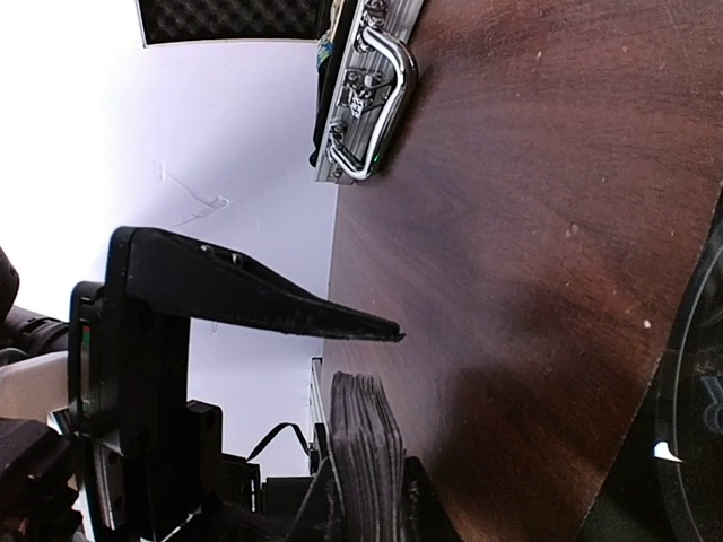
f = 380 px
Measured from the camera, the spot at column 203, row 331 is 48.2cm away.
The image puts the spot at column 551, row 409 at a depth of 8.0cm.
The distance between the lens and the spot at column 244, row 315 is 9.8cm.
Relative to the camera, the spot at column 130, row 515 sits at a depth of 10.4cm.
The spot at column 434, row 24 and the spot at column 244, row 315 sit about 15.4cm from each other.
